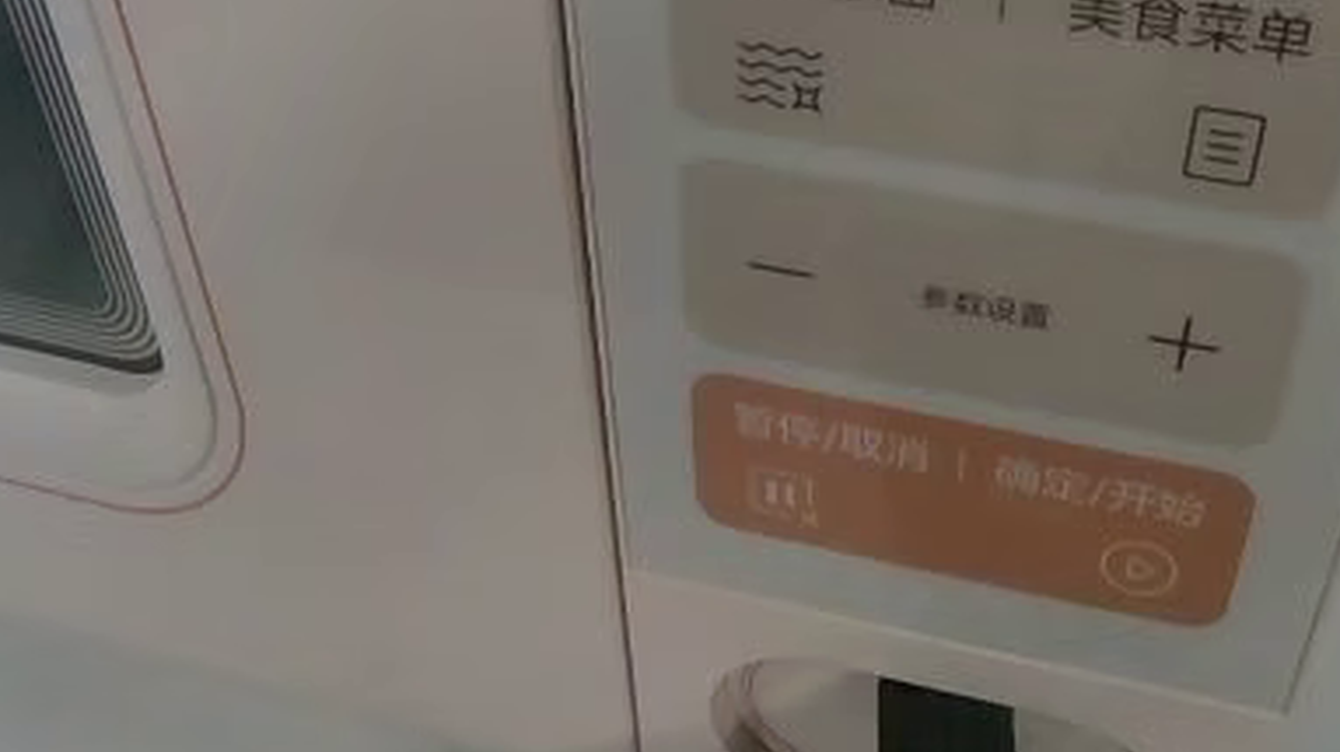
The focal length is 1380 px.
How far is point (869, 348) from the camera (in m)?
0.14
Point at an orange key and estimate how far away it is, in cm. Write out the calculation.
Location: (963, 501)
Edges: (692, 440), (1243, 558)
Span in pixels = √((1243 − 692)² + (558 − 440)²) = 563 px
True span ≈ 5.9 cm
Depth = focal length × true span ÷ span in pixels = 1380 × 5.9 ÷ 563 = 14.5 cm
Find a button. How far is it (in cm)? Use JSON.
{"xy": [778, 718], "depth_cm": 17.7}
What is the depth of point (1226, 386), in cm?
12.8
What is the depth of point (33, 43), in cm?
15.1
